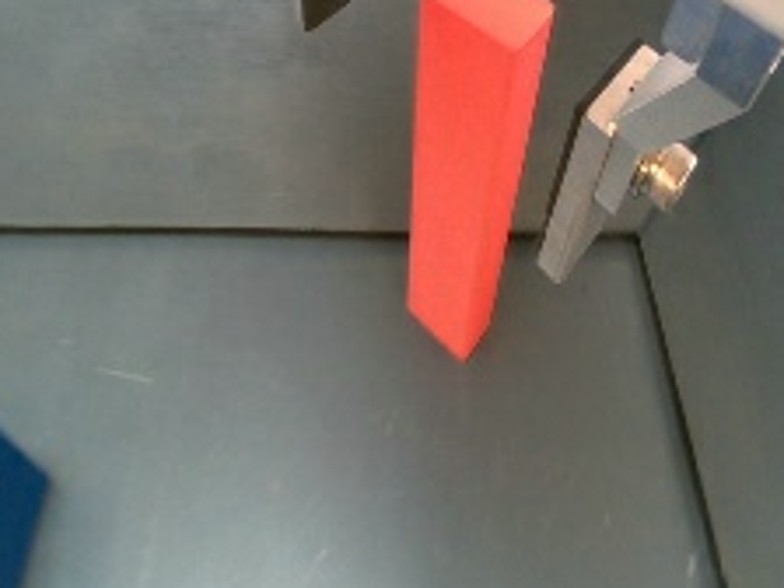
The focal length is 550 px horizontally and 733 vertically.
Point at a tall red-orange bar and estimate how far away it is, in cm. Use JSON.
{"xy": [481, 33], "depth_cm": 17.8}
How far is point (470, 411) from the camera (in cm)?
27.5
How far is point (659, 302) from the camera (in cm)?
29.6
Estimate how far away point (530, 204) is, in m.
0.316
